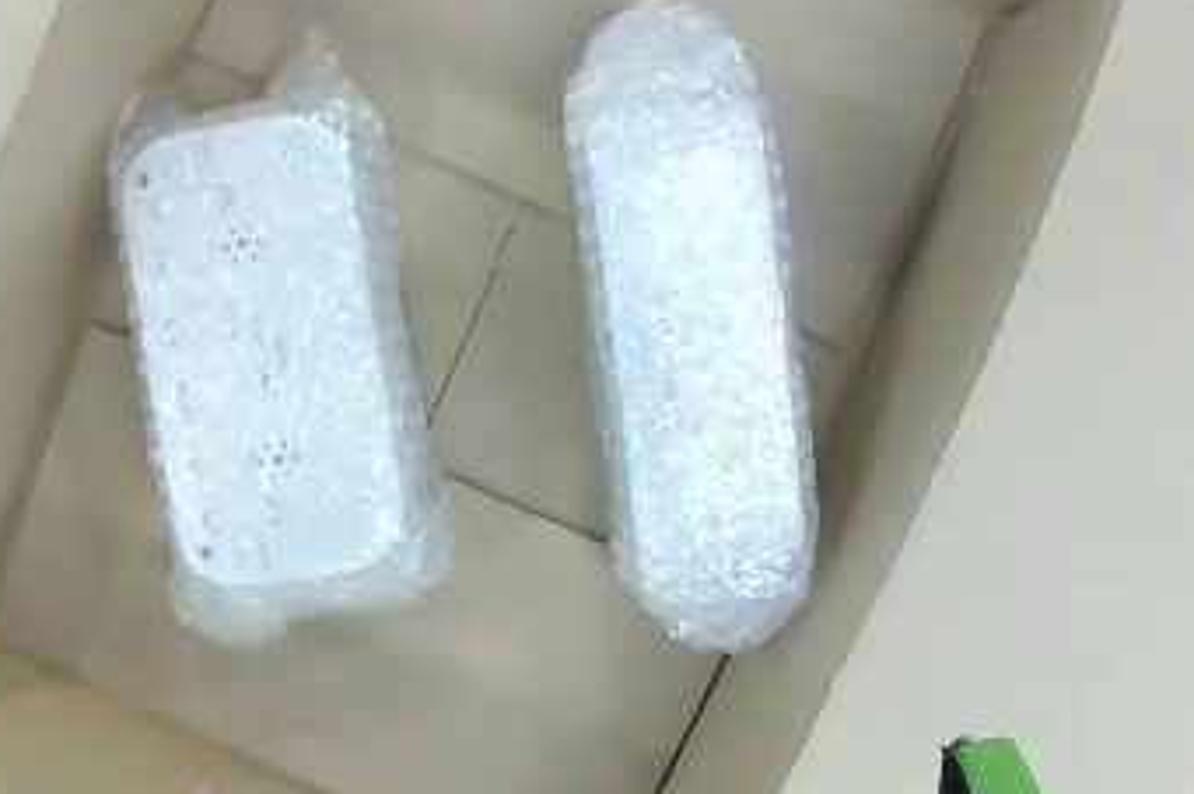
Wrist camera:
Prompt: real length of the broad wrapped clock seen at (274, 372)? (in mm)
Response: I'd say 153 mm.

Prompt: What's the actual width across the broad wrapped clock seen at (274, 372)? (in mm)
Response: roughly 80 mm

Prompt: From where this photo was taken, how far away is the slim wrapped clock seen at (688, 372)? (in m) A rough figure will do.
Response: That's 0.34 m.

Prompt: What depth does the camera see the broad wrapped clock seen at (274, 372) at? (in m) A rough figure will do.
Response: 0.36 m.

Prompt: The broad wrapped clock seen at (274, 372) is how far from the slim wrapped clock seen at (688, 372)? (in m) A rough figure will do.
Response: Looks like 0.12 m.

